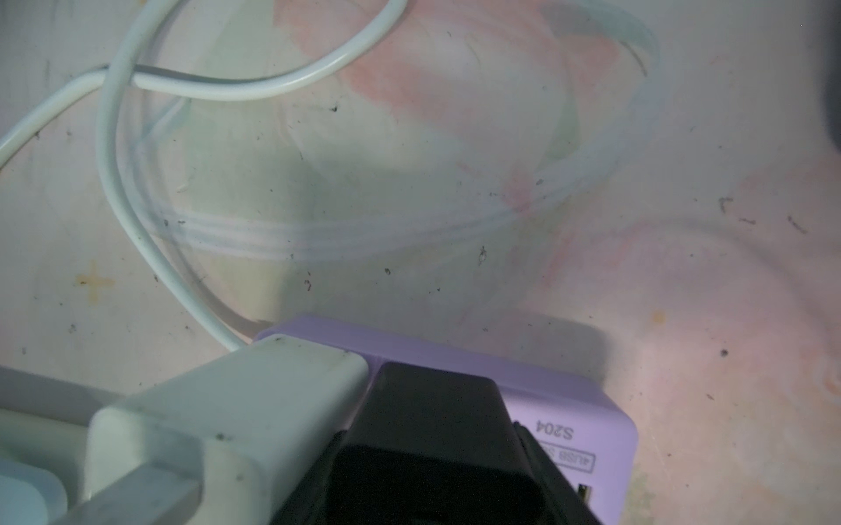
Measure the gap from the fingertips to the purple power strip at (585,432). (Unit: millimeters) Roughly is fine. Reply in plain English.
The Euclidean distance from the gripper fingertips to the purple power strip at (585,432) is 64 millimetres.
